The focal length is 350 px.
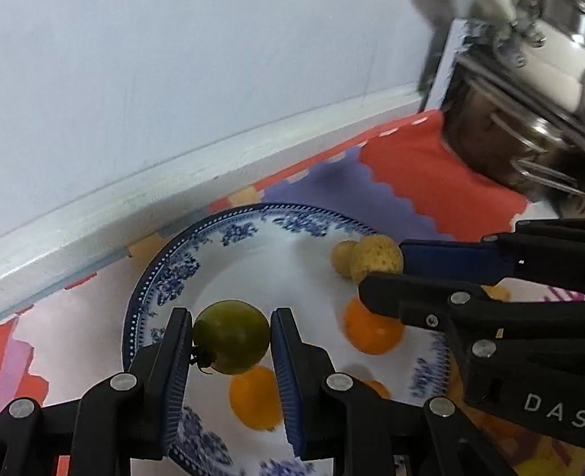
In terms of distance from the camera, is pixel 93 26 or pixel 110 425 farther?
pixel 93 26

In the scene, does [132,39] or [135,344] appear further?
[135,344]

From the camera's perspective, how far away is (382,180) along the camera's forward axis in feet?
1.130

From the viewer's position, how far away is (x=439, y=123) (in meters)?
0.406

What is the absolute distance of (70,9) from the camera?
114 millimetres

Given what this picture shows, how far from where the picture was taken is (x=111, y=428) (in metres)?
0.056

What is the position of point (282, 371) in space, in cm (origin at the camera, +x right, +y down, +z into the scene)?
(-0.2, 3.8, 9.5)

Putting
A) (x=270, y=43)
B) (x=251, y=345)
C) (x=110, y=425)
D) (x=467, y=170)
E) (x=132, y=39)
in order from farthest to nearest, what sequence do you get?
(x=467, y=170) > (x=270, y=43) > (x=132, y=39) > (x=251, y=345) > (x=110, y=425)

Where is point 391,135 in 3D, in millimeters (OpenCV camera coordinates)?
(119, -117, 383)

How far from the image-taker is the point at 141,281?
8.41 inches

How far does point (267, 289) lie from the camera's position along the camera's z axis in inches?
9.50

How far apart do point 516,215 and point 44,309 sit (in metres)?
0.482

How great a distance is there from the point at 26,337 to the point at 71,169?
0.397 ft

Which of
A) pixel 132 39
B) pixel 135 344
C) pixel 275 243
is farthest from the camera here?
pixel 275 243

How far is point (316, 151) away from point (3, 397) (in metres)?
0.330

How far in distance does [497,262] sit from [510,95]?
1.012 feet

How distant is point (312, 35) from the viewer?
0.791ft

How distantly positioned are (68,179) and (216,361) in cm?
15.3

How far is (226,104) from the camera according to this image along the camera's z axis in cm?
23.1

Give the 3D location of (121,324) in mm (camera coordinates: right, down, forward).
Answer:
(-111, 58, 201)

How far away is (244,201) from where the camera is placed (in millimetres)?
277

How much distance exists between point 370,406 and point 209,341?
6.0 centimetres

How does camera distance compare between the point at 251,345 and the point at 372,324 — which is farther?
the point at 372,324
